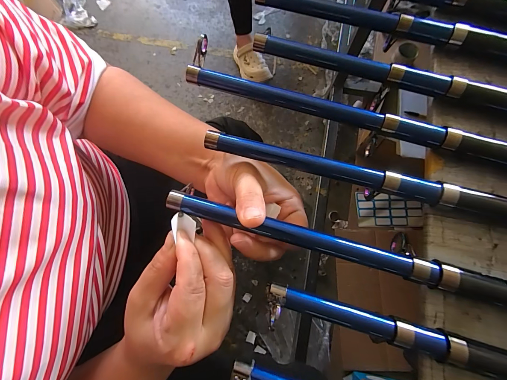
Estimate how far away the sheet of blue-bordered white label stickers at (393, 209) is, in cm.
86.0
